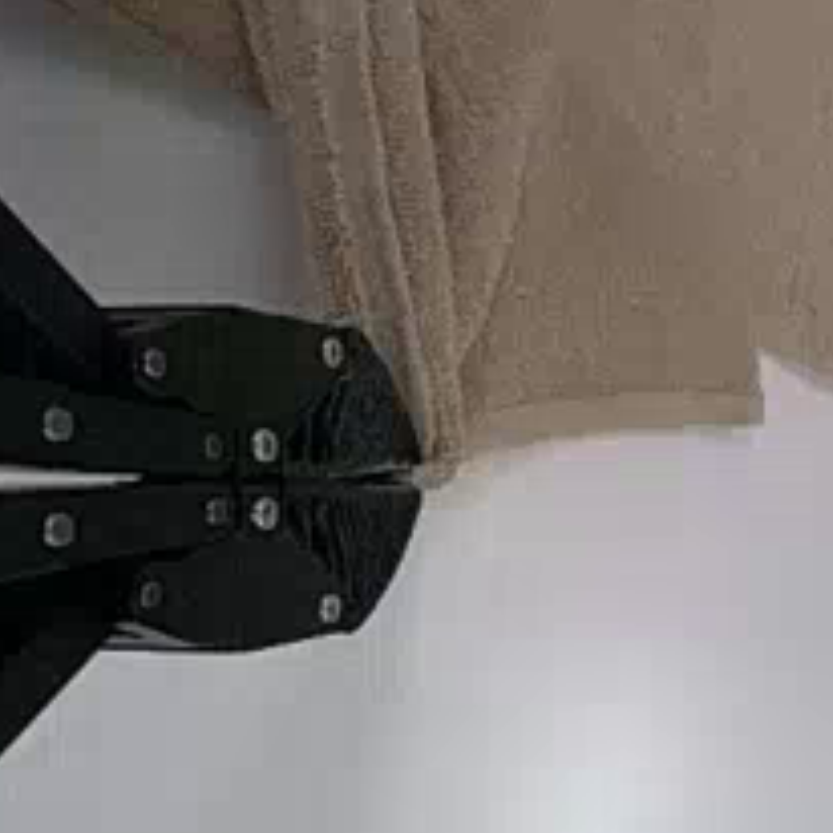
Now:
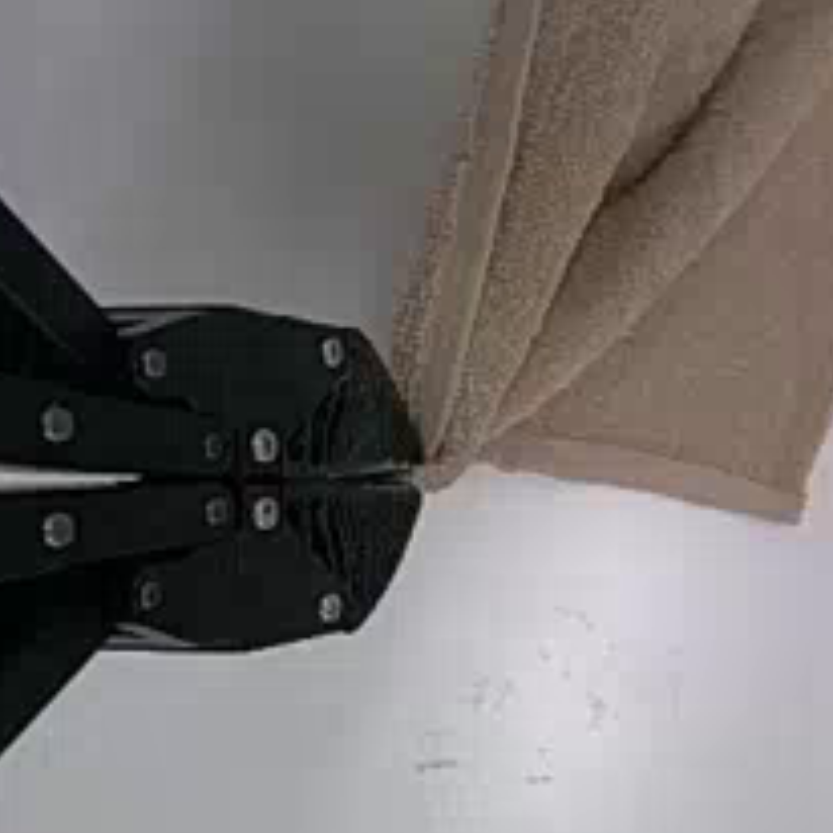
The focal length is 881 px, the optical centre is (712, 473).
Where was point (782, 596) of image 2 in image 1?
[768, 827]
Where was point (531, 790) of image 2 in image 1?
out of view
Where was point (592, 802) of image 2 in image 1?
out of view
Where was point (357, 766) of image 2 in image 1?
out of view
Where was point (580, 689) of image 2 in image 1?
out of view
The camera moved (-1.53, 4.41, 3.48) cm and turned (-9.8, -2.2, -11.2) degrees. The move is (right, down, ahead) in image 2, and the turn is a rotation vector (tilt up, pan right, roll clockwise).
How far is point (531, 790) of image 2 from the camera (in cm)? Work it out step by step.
In image 1: out of view, so can't triangulate
Depth by eye: about 35.6 cm
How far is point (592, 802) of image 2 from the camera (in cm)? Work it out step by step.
In image 1: out of view, so can't triangulate
Depth by eye: about 37.8 cm
